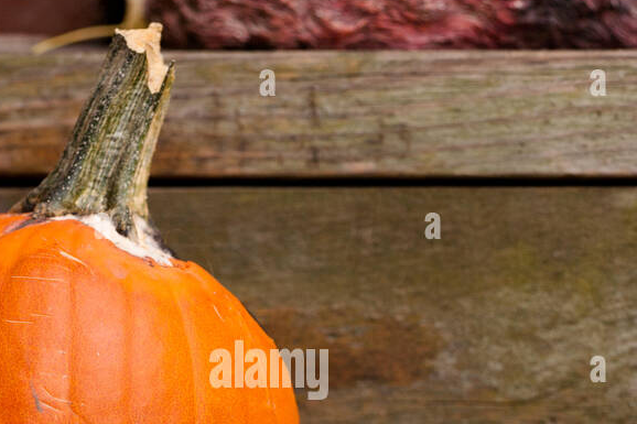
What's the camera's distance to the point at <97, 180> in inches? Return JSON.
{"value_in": 24.6}
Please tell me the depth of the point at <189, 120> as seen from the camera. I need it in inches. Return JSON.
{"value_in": 27.8}
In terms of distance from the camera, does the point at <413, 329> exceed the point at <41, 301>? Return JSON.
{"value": true}
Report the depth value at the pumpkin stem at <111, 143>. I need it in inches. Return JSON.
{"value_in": 24.6}
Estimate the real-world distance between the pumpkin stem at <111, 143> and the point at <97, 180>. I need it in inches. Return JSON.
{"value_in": 0.5}
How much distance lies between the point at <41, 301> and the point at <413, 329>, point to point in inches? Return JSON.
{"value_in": 6.2}
